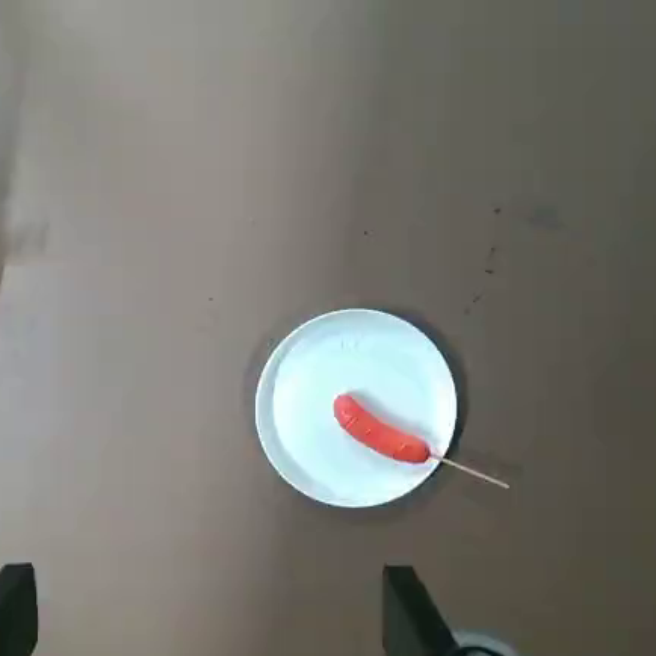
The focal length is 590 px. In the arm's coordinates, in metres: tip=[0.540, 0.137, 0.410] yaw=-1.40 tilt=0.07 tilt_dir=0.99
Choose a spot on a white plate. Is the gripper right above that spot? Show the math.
White plate: pixel (369, 354)
Where the gripper would land: (260, 396)
Gap right in the picture ≈ 0.101 m
Gap up in the picture ≈ 0.038 m
Picture right, in the arm's axes = (cos(yaw), sin(yaw)) = (cos(-1.40), sin(-1.40)) = (0.170, -0.985)
Picture up, in the arm's axes = (-sin(yaw), cos(yaw)) = (0.985, 0.170)
Move = gap right × picture right + gap up × picture up = 0.101 × (0.170, -0.985) + 0.038 × (0.985, 0.170) = (0.055, -0.093) m
Target = tip + move = (0.540, 0.137) + (0.055, -0.093) = (0.595, 0.044) m
Distance to move = √(0.055² + (-0.093)²) = 0.108 m
Lined up (within 0.02 m)? 0.108 ≥ 0.02, so no
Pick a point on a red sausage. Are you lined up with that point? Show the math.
Red sausage: pixel (402, 446)
Where the gripper would land: (260, 396)
Gap right in the picture ≈ 0.127 m
Gap up in the picture ≈ -0.043 m
Picture right, in the arm's axes = (cos(yaw), sin(yaw)) = (cos(-1.40), sin(-1.40)) = (0.170, -0.985)
Picture up, in the arm's axes = (-sin(yaw), cos(yaw)) = (0.985, 0.170)
Move = gap right × picture right + gap up × picture up = 0.127 × (0.170, -0.985) + (-0.043) × (0.985, 0.170) = (-0.021, -0.132) m
Target = tip + move = (0.540, 0.137) + (-0.021, -0.132) = (0.519, 0.005) m
Distance to move = √((-0.021)² + (-0.132)²) = 0.134 m
Lined up (within 0.02 m)? 0.134 ≥ 0.02, so no
